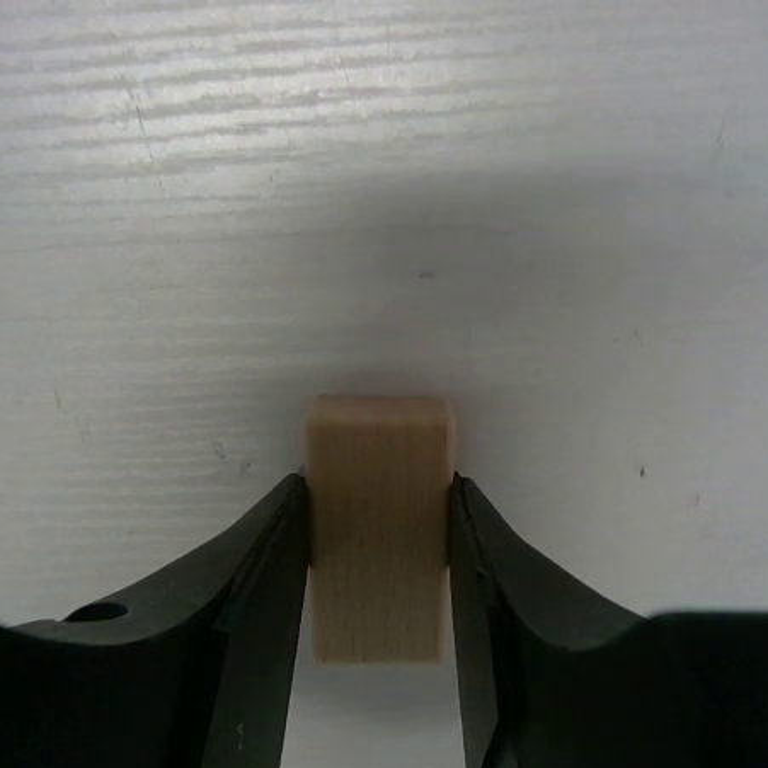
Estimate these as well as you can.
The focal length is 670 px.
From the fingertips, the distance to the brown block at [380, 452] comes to 0.8 inches.
